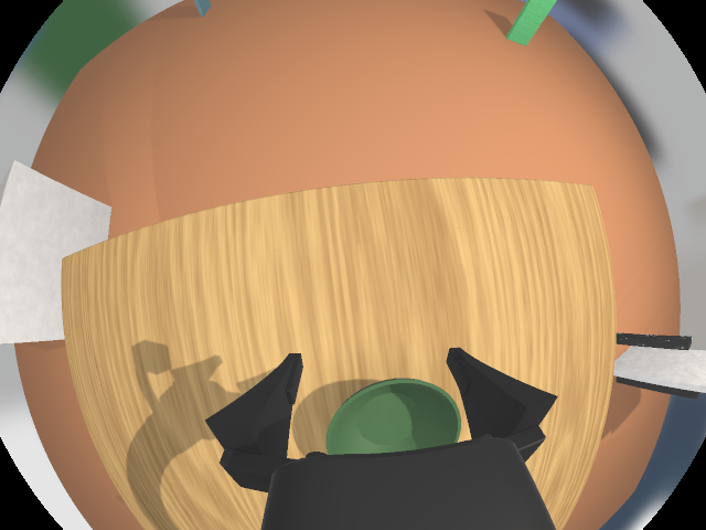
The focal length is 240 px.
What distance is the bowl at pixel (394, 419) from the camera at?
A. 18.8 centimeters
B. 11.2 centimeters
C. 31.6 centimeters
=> A.
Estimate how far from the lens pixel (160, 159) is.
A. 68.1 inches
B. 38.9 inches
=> B.
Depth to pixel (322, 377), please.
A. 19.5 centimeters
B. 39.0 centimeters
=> A.
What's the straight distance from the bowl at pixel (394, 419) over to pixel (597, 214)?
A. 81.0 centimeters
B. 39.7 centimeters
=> B.
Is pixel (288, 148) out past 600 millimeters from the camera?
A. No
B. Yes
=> B.
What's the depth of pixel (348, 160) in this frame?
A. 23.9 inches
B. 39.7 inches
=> B.
